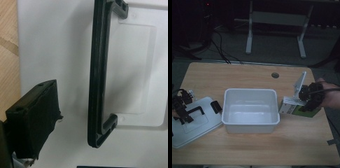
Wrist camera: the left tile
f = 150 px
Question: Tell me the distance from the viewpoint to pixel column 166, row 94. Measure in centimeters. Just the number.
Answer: 13.7

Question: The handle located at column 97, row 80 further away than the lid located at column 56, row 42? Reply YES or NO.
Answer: NO.

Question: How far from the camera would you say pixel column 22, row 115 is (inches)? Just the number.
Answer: 2.7

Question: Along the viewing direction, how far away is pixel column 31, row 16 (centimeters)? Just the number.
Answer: 13.3

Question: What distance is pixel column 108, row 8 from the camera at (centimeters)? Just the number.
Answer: 9.0

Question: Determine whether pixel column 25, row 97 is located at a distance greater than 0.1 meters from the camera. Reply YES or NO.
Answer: NO.

